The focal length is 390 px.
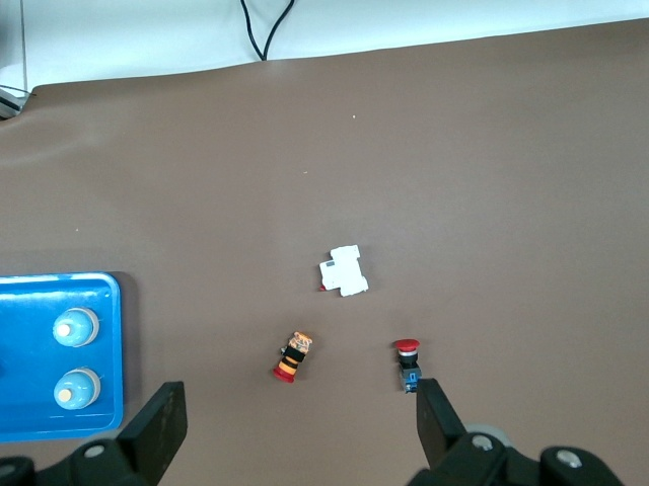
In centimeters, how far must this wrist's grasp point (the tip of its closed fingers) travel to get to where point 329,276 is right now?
47.4

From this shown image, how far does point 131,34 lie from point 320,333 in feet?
2.041

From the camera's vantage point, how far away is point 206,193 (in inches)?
26.45

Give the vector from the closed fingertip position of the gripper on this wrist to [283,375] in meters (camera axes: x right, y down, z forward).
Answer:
(-0.058, 0.148, 0.460)

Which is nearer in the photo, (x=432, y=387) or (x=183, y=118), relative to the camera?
(x=432, y=387)

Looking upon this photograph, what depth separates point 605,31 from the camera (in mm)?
675

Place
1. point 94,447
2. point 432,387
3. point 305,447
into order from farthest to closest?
point 305,447 > point 432,387 > point 94,447

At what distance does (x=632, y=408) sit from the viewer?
0.643m

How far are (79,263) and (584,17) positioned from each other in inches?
38.33

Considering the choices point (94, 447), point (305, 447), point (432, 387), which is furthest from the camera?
point (305, 447)

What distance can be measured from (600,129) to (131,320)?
86.7 cm

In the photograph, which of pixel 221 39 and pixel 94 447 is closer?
pixel 94 447

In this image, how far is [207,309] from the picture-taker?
66.1 cm

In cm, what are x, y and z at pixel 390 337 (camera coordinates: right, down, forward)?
(10.7, 15.6, 65.5)

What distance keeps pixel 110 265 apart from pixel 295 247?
319 mm

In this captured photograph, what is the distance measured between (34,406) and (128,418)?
0.519 ft

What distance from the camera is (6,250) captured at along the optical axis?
2.199ft

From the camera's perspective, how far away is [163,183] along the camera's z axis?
674mm

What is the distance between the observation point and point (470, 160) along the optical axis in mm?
669

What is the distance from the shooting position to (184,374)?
65.6 centimetres

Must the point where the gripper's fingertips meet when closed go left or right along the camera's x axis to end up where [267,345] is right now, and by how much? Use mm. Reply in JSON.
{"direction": "left", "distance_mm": 89}

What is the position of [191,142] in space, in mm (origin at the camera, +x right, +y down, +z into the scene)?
(-235, -178, 677)

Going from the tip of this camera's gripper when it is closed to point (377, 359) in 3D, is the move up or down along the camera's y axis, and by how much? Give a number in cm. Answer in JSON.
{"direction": "down", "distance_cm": 13.3}

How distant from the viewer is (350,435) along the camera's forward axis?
64.8cm

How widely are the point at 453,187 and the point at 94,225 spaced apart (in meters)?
0.619

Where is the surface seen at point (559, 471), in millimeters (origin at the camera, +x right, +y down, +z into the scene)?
(55, 53, 91)
